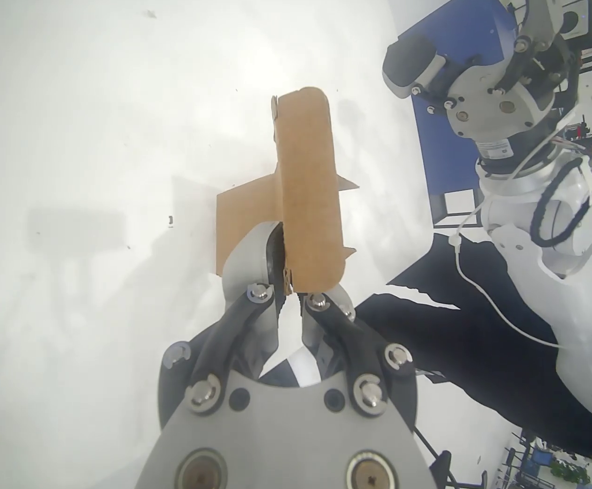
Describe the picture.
A robot gripper holds a brown cardboard piece over a white surface, with another robot arm and a blue object at the right.

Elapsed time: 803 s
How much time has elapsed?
803 seconds

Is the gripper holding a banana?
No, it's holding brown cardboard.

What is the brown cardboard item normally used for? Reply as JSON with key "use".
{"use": "packaging or holding items"}

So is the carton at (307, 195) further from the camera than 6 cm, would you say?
Yes

